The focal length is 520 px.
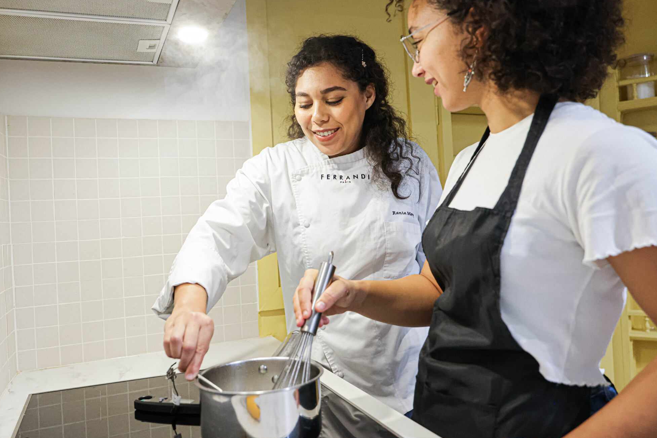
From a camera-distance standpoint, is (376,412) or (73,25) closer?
(376,412)

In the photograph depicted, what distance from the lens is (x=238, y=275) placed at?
4.29ft

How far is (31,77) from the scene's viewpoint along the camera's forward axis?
5.78ft

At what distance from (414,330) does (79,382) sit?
3.30 feet

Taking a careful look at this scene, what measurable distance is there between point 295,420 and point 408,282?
1.34 feet

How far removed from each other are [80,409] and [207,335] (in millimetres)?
580

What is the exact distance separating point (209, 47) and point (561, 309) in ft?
5.27

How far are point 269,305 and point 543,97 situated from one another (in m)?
1.50

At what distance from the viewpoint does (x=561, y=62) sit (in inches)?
28.8

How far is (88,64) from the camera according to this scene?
5.99ft

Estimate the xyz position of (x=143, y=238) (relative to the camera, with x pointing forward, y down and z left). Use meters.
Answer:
(1.91, 0.07, 0.68)

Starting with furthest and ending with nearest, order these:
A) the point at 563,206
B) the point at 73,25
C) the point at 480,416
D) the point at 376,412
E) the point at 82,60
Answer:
the point at 82,60, the point at 73,25, the point at 376,412, the point at 480,416, the point at 563,206

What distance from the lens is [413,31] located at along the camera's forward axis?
34.6 inches

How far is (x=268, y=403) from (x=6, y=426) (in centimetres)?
85

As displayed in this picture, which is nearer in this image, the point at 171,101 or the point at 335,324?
the point at 335,324

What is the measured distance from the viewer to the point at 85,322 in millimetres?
1839

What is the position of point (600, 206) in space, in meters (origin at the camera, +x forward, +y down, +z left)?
(0.61, -0.02, -0.32)

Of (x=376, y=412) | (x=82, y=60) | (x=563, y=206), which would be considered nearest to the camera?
(x=563, y=206)

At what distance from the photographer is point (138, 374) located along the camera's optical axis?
1.64m

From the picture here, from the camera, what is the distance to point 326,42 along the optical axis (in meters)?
1.40

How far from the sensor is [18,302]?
1759mm

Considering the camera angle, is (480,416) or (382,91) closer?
(480,416)

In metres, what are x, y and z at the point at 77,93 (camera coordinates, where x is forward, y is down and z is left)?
(1.82, -0.44, 0.88)
